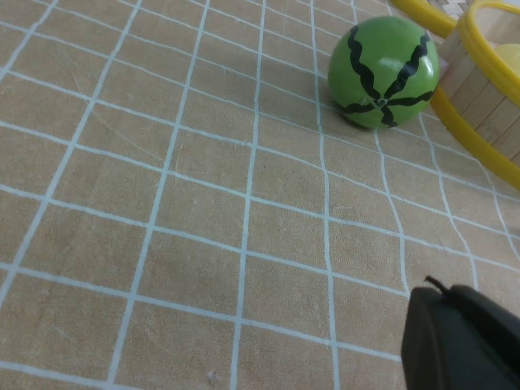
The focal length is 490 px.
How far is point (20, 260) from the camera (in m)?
0.205
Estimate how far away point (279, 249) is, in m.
0.258
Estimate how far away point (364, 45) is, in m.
0.322
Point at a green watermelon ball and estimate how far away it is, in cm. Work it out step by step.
Position in the image: (384, 72)
Edge pixels: (329, 72), (439, 72)
Size in pixels = 439 - 329 = 110 px
Actual size ≈ 7.3 cm
Depth = focal length × actual size / size in pixels = 490 × 7.3 / 110 = 32.5 cm
